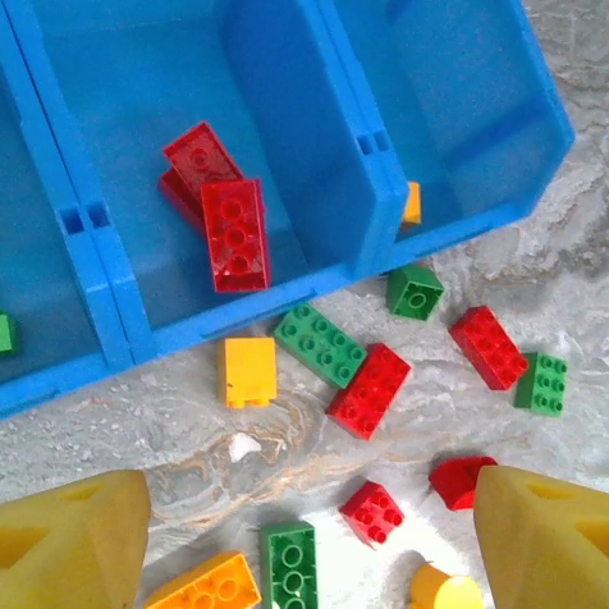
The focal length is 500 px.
If I'm looking into the lens and want the glossy red brick at [233, 204] moved next to the red lego at [357, 408], do I move it to my right or left? Left.
With scissors working down from the picture's top, which of the red lego at [357, 408] or the glossy red brick at [233, 204] do they reach first? The glossy red brick.
In top-left-origin pixel coordinates, is the y of the glossy red brick at [233, 204] minus the y of the red lego at [357, 408] positive or negative? Negative.
From the camera's view, which side of the red lego at [357, 408] faces away from the glossy red brick at [233, 204], left or right, so a sideways reach there won't hit the glossy red brick at [233, 204]? Right.
